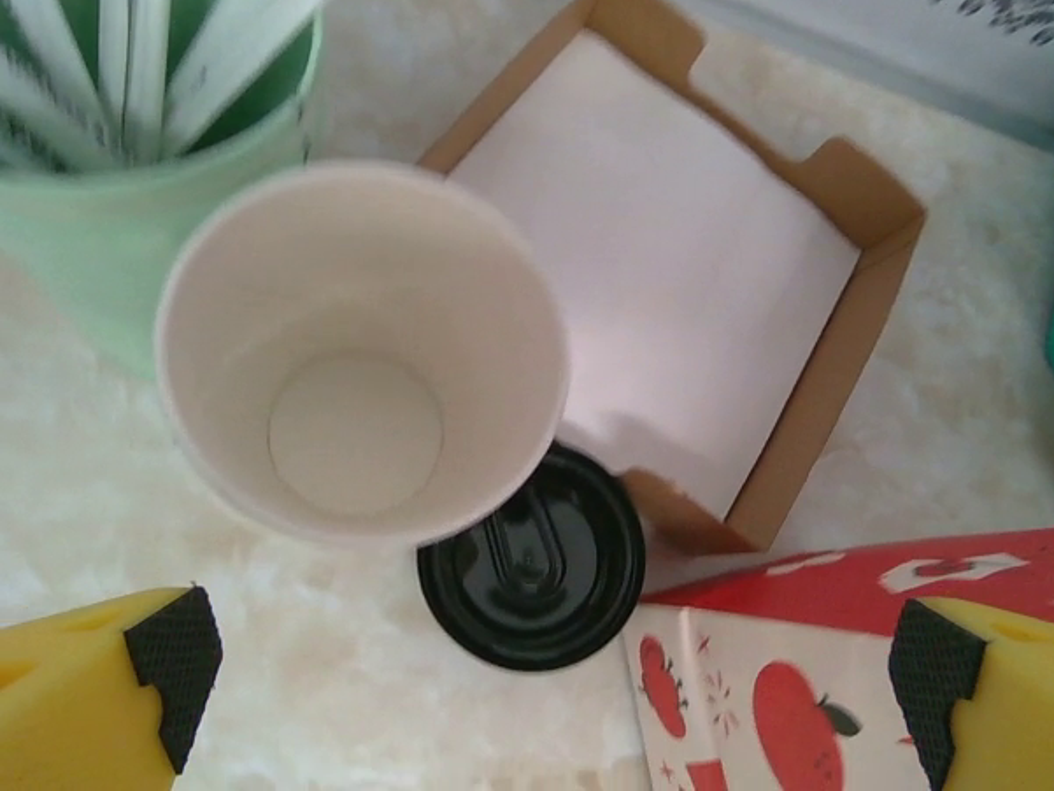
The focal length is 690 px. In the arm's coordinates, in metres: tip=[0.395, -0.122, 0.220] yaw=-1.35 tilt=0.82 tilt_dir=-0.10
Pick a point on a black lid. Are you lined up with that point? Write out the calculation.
Black lid: pixel (532, 588)
Spot straight below the gripper: (386, 605)
Error right in the picture ≈ 0.055 m
Error up in the picture ≈ 0.008 m
Picture right, in the arm's axes = (cos(yaw), sin(yaw)) = (cos(-1.35), sin(-1.35)) = (0.219, -0.976)
Picture up, in the arm's axes = (-sin(yaw), cos(yaw)) = (0.976, 0.219)
Move = error right × picture right + error up × picture up = 0.055 × (0.219, -0.976) + 0.008 × (0.976, 0.219) = (0.020, -0.052) m
Goal = tip + move = (0.395, -0.122) + (0.020, -0.052) = (0.415, -0.174) m
Length of the move = √(0.020² + (-0.052)²) = 0.056 m
Lined up (within 0.02 m)? 0.056 ≥ 0.02, so no
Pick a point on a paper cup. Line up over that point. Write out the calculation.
Paper cup: pixel (363, 362)
Spot straight below the gripper: (386, 605)
Error right in the picture ≈ -0.021 m
Error up in the picture ≈ 0.087 m
Picture right, in the arm's axes = (cos(yaw), sin(yaw)) = (cos(-1.35), sin(-1.35)) = (0.219, -0.976)
Picture up, in the arm's axes = (-sin(yaw), cos(yaw)) = (0.976, 0.219)
Move = error right × picture right + error up × picture up = -0.021 × (0.219, -0.976) + 0.087 × (0.976, 0.219) = (0.080, 0.040) m
Goal = tip + move = (0.395, -0.122) + (0.080, 0.040) = (0.475, -0.082) m
Length of the move = √(0.080² + 0.040²) = 0.089 m
Lined up before moving (within 0.02 m)? 0.089 ≥ 0.02, so no
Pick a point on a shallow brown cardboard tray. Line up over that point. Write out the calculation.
Shallow brown cardboard tray: pixel (860, 195)
Spot straight below the gripper: (386, 605)
Error right in the picture ≈ 0.227 m
Error up in the picture ≈ 0.210 m
Picture right, in the arm's axes = (cos(yaw), sin(yaw)) = (cos(-1.35), sin(-1.35)) = (0.219, -0.976)
Picture up, in the arm's axes = (-sin(yaw), cos(yaw)) = (0.976, 0.219)
Move = error right × picture right + error up × picture up = 0.227 × (0.219, -0.976) + 0.210 × (0.976, 0.219) = (0.255, -0.176) m
Goal = tip + move = (0.395, -0.122) + (0.255, -0.176) = (0.650, -0.298) m
Length of the move = √(0.255² + (-0.176)²) = 0.310 m
Lined up before moving (within 0.02 m)? 0.310 ≥ 0.02, so no
